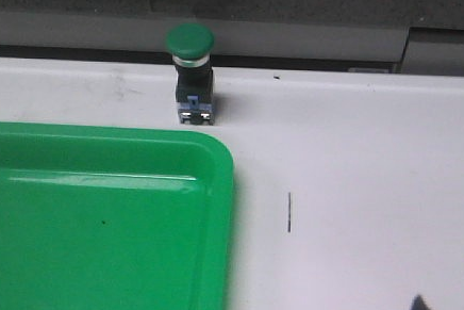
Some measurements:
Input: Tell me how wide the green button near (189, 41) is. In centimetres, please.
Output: 3.5
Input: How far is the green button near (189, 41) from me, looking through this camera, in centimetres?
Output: 39.7
